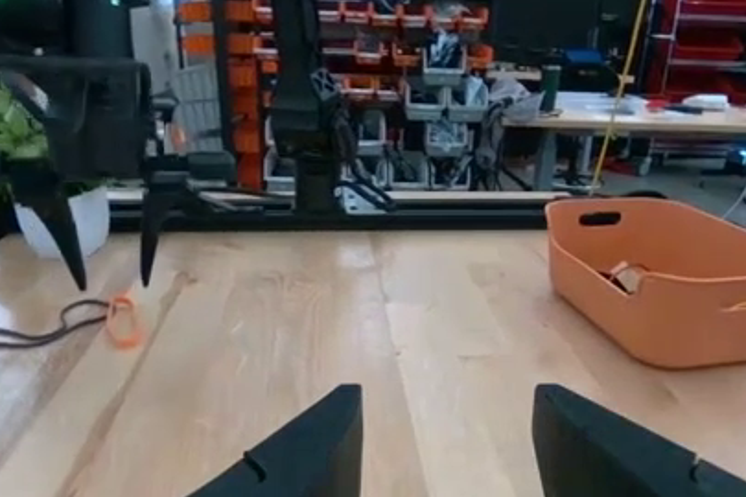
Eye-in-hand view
[INFO] remaining gripper advance to the small shallow orange plastic bin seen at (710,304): 11.3 inches
[INFO] the small shallow orange plastic bin lateral side vs the fingertips: right
